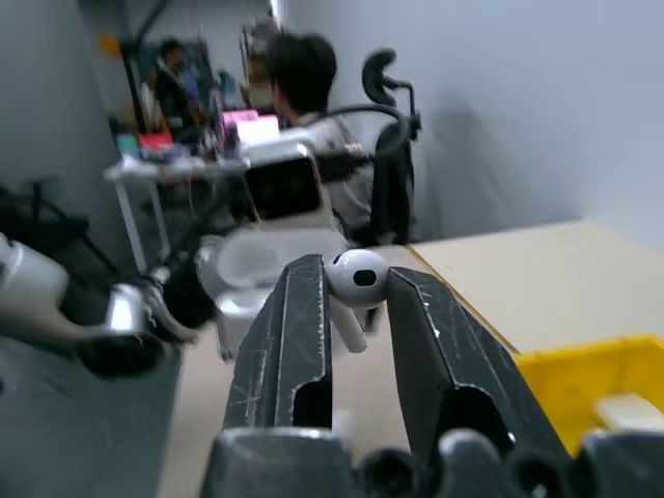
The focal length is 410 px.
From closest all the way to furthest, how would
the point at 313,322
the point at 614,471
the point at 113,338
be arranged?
the point at 614,471 < the point at 313,322 < the point at 113,338

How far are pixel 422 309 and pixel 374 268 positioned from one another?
0.03 metres

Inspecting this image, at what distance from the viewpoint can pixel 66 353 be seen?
33.9 centimetres

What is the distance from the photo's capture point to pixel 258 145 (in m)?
0.23

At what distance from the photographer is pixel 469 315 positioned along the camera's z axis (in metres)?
0.07

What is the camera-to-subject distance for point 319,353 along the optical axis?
2.47 inches

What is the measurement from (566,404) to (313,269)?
370 mm

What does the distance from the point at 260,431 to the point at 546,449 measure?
3.7cm

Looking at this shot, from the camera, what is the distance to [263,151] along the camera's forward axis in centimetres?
22.6

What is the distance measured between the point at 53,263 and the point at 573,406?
0.47 meters

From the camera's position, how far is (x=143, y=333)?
0.34 m

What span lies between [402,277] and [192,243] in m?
0.28

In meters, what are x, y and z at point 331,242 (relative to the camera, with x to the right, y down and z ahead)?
(0.003, -0.004, 0.238)

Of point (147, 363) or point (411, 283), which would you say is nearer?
point (411, 283)

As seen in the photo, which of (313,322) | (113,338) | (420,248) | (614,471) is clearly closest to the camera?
(614,471)

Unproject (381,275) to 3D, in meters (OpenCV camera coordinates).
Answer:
(0.013, 0.006, 0.098)

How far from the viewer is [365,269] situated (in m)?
0.10

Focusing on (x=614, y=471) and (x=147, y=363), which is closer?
(x=614, y=471)

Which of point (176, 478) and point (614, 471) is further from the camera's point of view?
point (176, 478)

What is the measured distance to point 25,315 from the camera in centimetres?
30.5

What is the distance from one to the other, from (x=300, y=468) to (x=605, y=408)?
0.42 metres

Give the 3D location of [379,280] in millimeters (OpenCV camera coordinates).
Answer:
(12, 8, 98)

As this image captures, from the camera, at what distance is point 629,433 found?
0.05m
